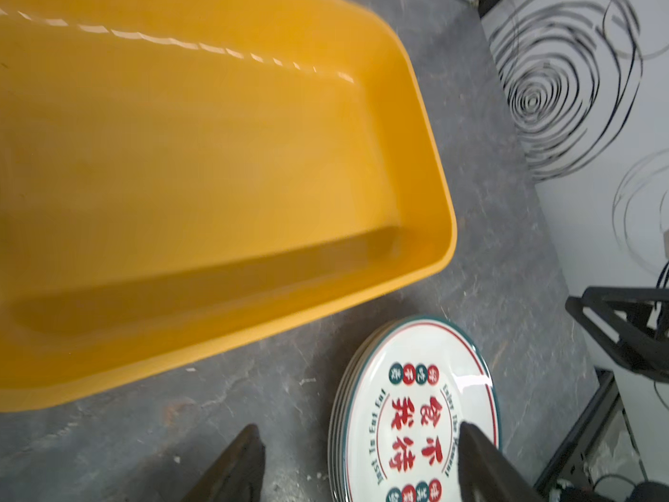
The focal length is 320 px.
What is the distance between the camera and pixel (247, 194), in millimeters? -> 278 mm
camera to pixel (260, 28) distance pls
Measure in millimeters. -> 290 mm
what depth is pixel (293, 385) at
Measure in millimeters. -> 271 mm
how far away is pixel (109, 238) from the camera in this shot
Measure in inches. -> 8.8 in
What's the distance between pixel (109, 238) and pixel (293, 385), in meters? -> 0.167 m
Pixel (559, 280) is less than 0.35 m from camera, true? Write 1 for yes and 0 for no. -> 0
